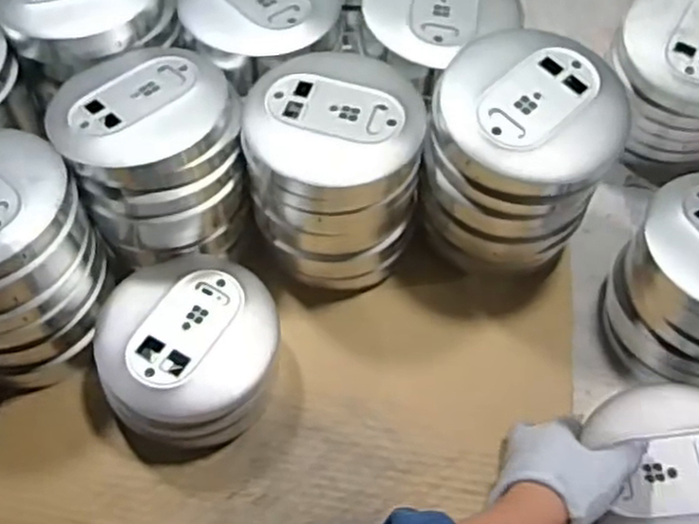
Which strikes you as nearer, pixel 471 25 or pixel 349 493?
pixel 349 493

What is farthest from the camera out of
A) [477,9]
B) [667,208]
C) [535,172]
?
[477,9]

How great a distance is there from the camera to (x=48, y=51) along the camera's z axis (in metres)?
0.587

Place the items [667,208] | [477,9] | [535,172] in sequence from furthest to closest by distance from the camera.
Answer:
[477,9], [667,208], [535,172]

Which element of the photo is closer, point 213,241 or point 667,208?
point 667,208

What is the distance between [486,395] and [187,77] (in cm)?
34.3

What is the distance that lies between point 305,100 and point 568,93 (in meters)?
0.191

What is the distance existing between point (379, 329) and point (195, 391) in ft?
0.559

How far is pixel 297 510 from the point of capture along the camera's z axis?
534 millimetres

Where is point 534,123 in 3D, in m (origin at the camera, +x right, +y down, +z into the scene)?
(0.130, -0.097, 0.512)

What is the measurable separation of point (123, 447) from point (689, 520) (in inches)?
16.27

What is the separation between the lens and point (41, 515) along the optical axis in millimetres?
532

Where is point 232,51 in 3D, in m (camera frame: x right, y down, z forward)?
(-0.096, -0.171, 0.587)

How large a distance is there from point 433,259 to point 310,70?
19.8cm

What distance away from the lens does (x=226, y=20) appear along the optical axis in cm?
59.0

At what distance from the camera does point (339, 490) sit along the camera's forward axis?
54.2 cm

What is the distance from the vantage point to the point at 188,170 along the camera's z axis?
552 mm

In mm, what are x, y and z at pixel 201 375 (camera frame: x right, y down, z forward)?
(-107, 82, 522)

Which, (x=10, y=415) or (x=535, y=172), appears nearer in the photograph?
(x=535, y=172)

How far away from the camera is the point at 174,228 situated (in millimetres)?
583

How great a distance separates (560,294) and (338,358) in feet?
0.667

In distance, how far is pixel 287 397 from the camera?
58.0cm

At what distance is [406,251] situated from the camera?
646mm
